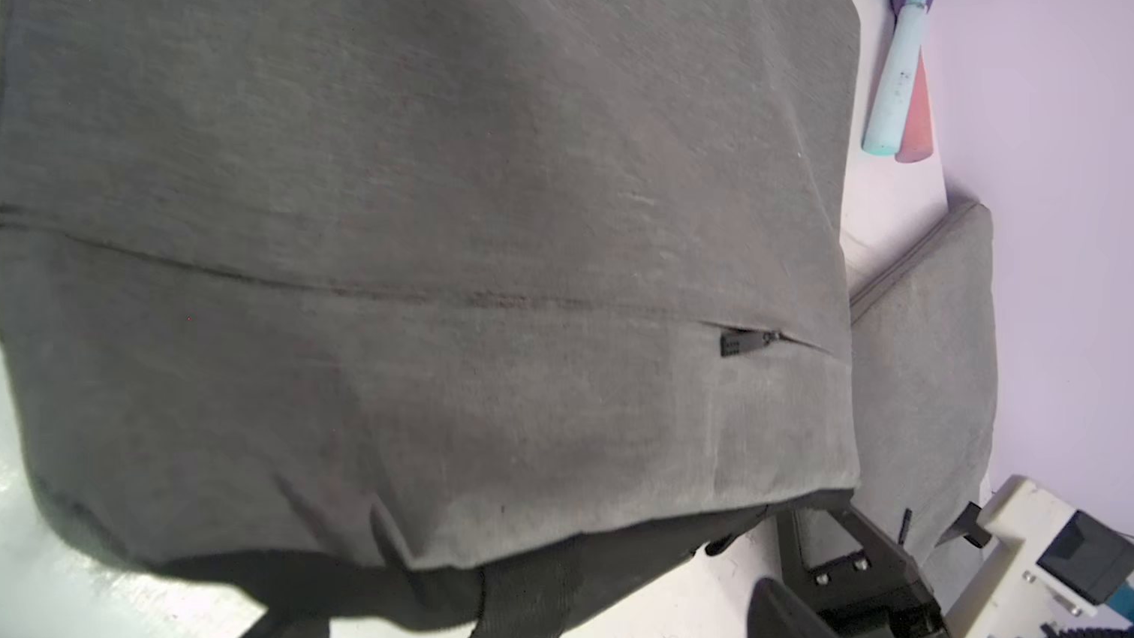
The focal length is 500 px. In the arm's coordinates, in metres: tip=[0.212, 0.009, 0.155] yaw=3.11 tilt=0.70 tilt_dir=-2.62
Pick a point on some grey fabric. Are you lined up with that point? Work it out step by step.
Grey fabric: at (385, 58)
Going straight down, the gripper lands at: (355, 419)
Error right in the image ≈ -0.006 m (measured parallel to the ground, though from here the point appears right of the landing spot)
Error up in the image ≈ 0.109 m
Image right, in the arm's axes = (cos(yaw), sin(yaw)) = (cos(3.11), sin(3.11)) = (-1.000, 0.032)
Image up, in the arm's axes = (-sin(yaw), cos(yaw)) = (-0.032, -1.000)
Move = error right × image right + error up × image up = -0.006 × (-1.000, 0.032) + 0.109 × (-0.032, -1.000) = (0.003, -0.109) m
Target = tip + move = (0.212, 0.009) + (0.003, -0.109) = (0.215, -0.100) m
Distance to move = √(0.003² + (-0.109)²) = 0.109 m
Lined up (within 0.02 m)? 0.109 ≥ 0.02, so no
